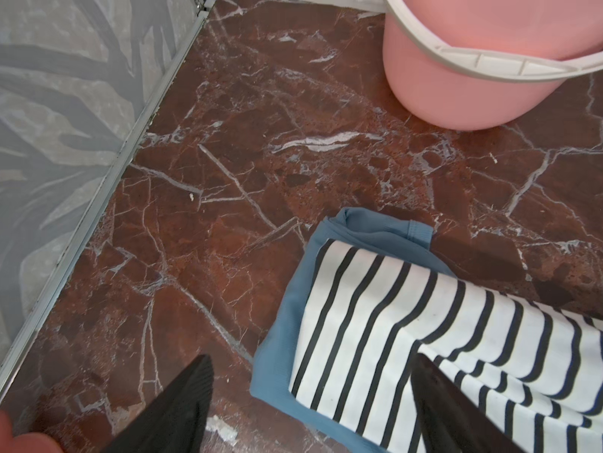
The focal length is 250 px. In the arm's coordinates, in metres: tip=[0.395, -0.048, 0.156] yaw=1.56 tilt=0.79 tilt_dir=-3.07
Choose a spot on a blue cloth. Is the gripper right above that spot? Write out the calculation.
Blue cloth: pixel (364, 228)
Spot straight below the gripper: (321, 341)
Offset right in the picture ≈ 0.042 m
Offset up in the picture ≈ 0.090 m
Picture right, in the arm's axes = (cos(yaw), sin(yaw)) = (cos(1.56), sin(1.56)) = (0.011, 1.000)
Picture up, in the arm's axes = (-sin(yaw), cos(yaw)) = (-1.000, 0.011)
Move = offset right × picture right + offset up × picture up = 0.042 × (0.011, 1.000) + 0.090 × (-1.000, 0.011) = (-0.090, 0.043) m
New position = tip + move = (0.395, -0.048) + (-0.090, 0.043) = (0.305, -0.005) m
Distance to move = √((-0.090)² + 0.043²) = 0.100 m
Lined up (within 0.02 m)? 0.100 ≥ 0.02, so no
